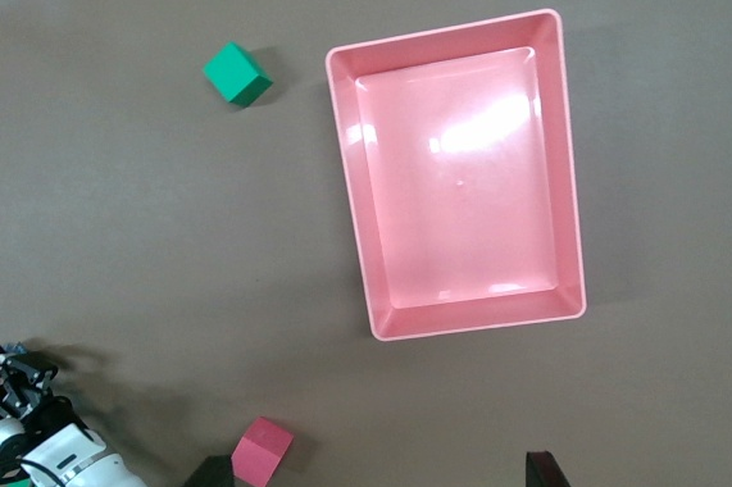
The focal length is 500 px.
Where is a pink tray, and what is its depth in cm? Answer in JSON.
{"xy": [454, 113], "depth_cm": 60.7}
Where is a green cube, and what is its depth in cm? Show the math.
Pixel: (237, 77)
Opposite edges: (219, 92), (253, 61)
Size in pixels = sqrt((253 - 219)^2 + (92 - 61)^2) = 46 px
Physical size: about 5.4 cm
Distance from the camera = focal length * physical size / size in pixels = 500 * 5.4 / 46 = 58.7 cm
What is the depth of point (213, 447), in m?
0.73
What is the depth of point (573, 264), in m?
0.56
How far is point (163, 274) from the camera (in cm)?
68.3
